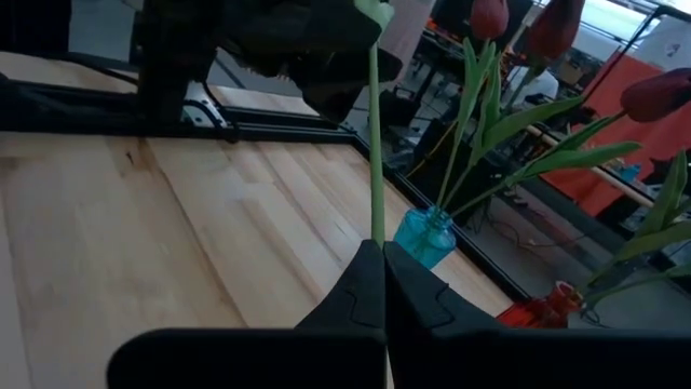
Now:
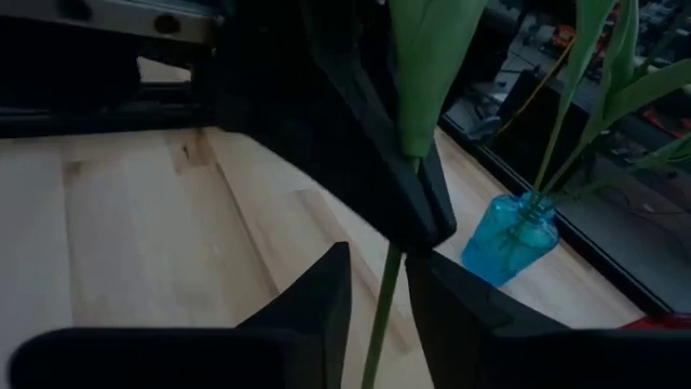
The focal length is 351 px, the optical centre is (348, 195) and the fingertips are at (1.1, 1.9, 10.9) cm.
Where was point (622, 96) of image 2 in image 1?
[493, 130]
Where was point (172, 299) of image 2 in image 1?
[121, 290]
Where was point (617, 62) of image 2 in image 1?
[489, 106]
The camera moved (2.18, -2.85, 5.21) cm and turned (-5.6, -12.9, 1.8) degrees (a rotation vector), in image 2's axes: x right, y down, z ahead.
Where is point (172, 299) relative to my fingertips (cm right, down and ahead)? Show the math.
Same point in image 1: (121, 290)
Lens distortion: small
Without the rotation = (121, 290) rotated by (5.6, 12.9, -1.8) degrees = (226, 251)
Parallax in x = 226 - 172 = 54 px
Pixels from centre = 226 - 348 = -122 px
Depth = (focal length × move right - pixels from centre × move ahead) / parallax = (351 × 2.18 - (-122) × 5.21) / 54 = (765.18 - (-635.62)) / 54 = 1400.8 / 54 = 25.9 cm
Right of the camera = (x - centre x) × depth / focal length = (172 - 348) × 25.9 / 351 = -13.0 cm
Down from the camera = (y - centre y) × depth / focal length = (299 - 195) × 25.9 / 351 = 7.7 cm
Offset = (right, down, depth) - fingertips = (-13.0, 7.7, 25.9) - (1.1, 1.9, 10.9) = (-14.1, 5.8, 15.0) cm
Between the fingers? no
